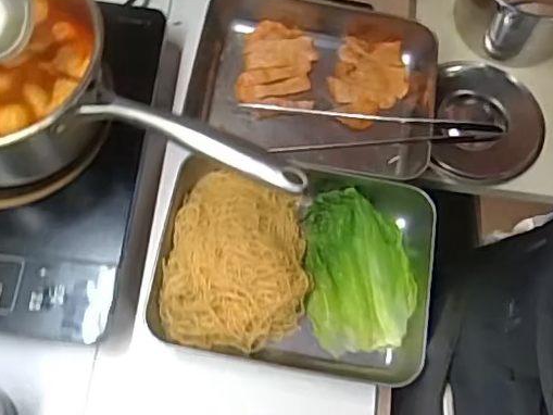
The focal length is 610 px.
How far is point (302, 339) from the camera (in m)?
0.566
